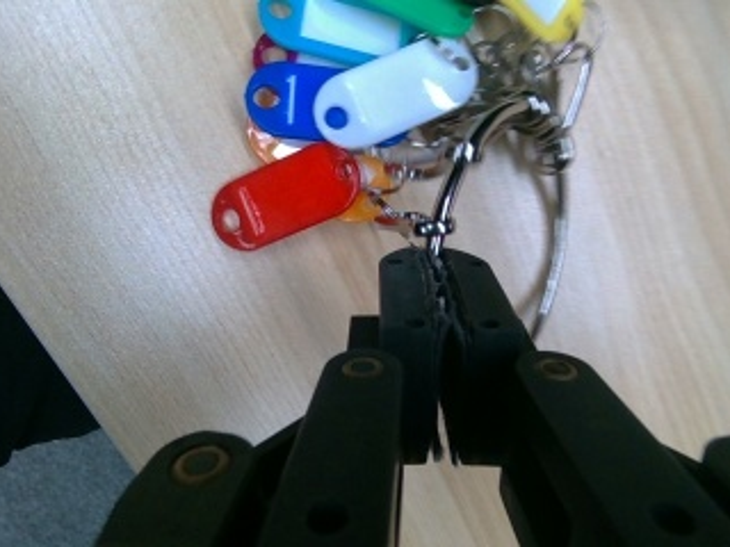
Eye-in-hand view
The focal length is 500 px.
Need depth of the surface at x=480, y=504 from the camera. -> about 19.7 cm
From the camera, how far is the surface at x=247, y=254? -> about 16.0 cm
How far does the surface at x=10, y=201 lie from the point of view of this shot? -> about 14.9 cm
